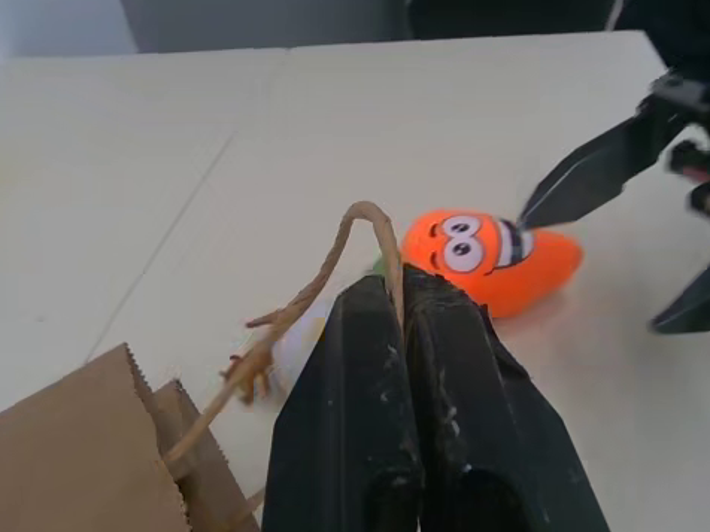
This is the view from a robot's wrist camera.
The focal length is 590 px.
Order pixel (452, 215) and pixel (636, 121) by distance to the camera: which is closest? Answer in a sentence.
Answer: Pixel (636, 121) is nearer the lens.
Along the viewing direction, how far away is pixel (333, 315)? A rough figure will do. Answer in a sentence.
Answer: Its depth is about 3in.
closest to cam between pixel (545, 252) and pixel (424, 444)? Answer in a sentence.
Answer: That would be pixel (424, 444).
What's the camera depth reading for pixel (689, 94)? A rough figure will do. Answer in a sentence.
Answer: That's 8in.
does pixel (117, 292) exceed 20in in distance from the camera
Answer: no
